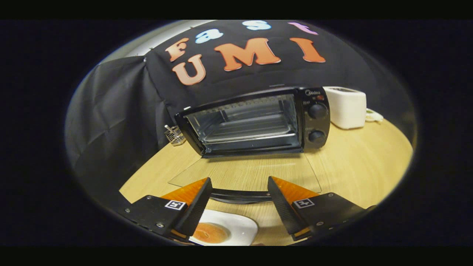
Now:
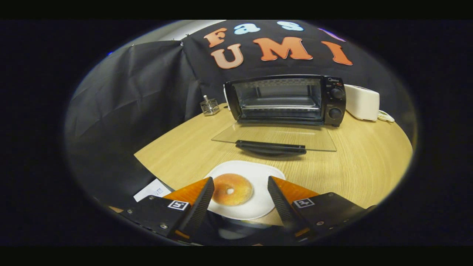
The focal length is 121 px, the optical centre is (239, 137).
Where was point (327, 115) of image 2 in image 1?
[306, 140]
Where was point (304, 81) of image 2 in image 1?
[274, 98]
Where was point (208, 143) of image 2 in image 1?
[176, 185]
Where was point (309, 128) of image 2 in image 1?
[285, 157]
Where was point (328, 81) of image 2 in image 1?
[305, 95]
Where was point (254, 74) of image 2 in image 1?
[219, 89]
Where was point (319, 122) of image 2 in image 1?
[297, 149]
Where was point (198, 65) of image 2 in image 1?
[161, 85]
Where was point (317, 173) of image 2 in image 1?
hidden
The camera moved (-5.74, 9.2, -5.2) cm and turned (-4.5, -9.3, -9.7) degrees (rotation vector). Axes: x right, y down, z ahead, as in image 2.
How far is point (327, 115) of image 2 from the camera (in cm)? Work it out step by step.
In image 1: (306, 140)
Lens distortion: too large to triangulate
Depth by eye ≈ 28.4 cm
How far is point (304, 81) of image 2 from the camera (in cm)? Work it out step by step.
In image 1: (274, 98)
Lens distortion: too large to triangulate
Depth by eye ≈ 27.5 cm
